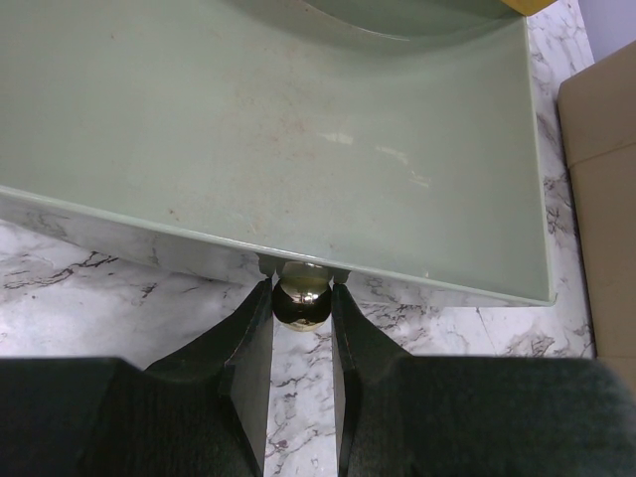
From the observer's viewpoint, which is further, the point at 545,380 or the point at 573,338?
the point at 573,338

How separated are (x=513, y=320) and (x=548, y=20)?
41.4 centimetres

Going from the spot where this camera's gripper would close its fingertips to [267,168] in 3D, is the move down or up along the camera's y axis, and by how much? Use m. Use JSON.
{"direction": "up", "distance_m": 0.057}

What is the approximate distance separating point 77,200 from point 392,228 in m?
0.15

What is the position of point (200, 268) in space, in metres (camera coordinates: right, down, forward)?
(-0.049, 0.010, 0.158)

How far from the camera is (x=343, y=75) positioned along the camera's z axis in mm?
234

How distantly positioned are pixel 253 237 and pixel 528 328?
26.0 centimetres

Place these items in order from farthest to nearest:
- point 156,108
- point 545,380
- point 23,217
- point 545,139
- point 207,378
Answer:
point 545,139 > point 156,108 > point 23,217 > point 207,378 > point 545,380

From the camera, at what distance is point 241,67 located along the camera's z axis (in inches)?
8.20

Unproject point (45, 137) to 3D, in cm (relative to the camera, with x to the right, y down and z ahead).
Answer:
(-11.1, -4.3, 15.5)

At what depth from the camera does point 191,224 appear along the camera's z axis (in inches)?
6.82

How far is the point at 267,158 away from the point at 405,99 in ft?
0.32

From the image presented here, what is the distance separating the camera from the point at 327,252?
199mm

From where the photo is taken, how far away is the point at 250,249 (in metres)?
0.12

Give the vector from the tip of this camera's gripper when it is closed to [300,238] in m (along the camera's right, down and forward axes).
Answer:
(-0.004, -0.021, 0.047)

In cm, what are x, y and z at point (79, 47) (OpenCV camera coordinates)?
(-10.7, -8.6, 17.0)

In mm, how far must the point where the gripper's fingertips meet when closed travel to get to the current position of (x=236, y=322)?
49

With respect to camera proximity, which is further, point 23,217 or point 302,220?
point 302,220

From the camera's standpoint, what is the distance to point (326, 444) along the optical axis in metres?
0.20

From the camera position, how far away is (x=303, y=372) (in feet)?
0.66

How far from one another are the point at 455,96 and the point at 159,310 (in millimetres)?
197

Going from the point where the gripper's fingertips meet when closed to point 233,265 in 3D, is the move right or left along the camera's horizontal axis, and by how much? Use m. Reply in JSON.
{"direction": "left", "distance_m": 0.027}

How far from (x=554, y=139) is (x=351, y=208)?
13.36 inches

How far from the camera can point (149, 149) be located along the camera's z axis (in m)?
0.17

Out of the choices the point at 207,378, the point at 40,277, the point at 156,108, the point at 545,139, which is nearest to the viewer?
the point at 207,378

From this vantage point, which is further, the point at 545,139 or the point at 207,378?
the point at 545,139

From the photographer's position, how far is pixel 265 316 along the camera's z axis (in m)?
0.12
